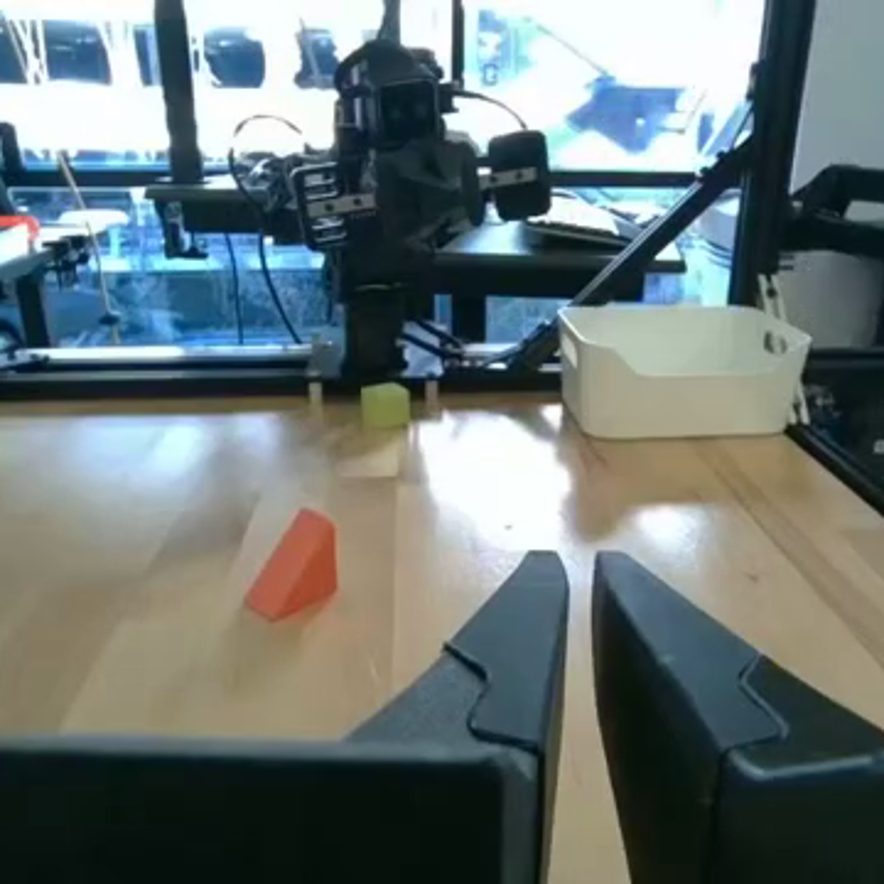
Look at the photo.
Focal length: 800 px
- Looking at the image, does the red block at (298, 578) sit to the right of the end effector? (yes/no)
- No
- How much more forward travel do the fingers need to be level with the red block at (298, 578)? (in inches) A rough figure will do. Tell me briefly.
- The approach depth from the fingertips to the red block at (298, 578) is about 11 inches.
